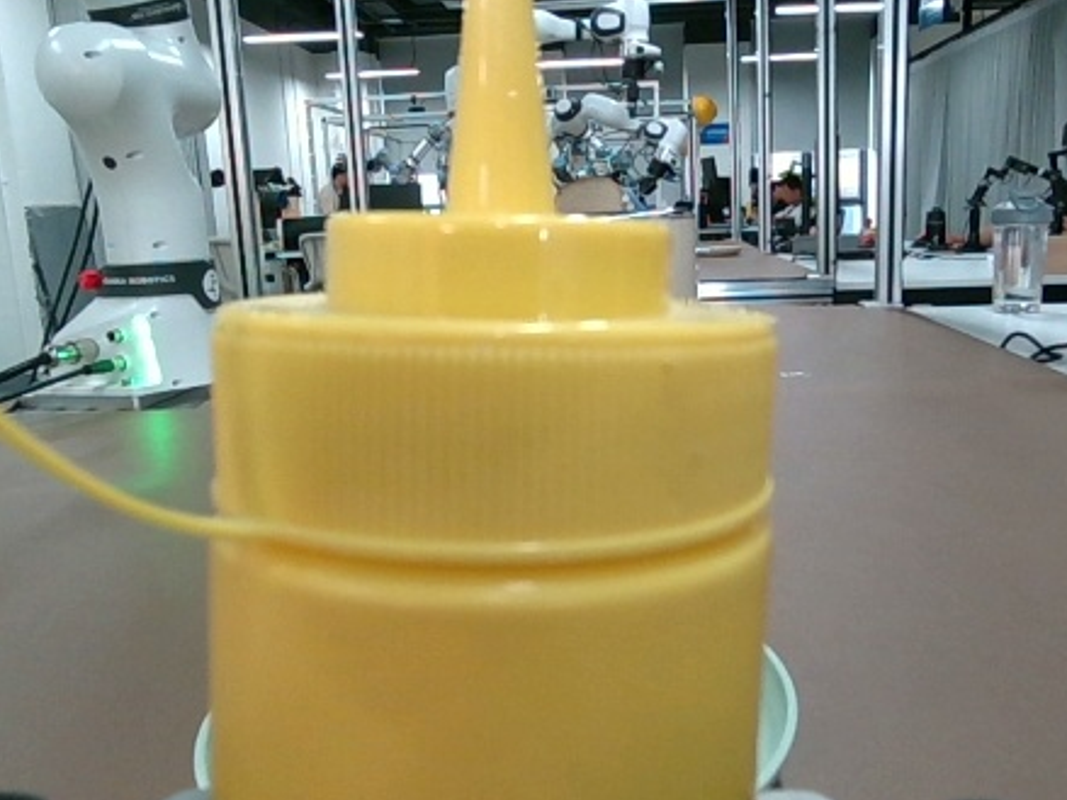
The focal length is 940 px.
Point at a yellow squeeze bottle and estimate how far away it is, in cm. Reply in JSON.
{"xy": [487, 694], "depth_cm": 8.3}
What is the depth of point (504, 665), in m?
0.082
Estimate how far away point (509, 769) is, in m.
0.084
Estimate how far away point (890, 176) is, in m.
1.687
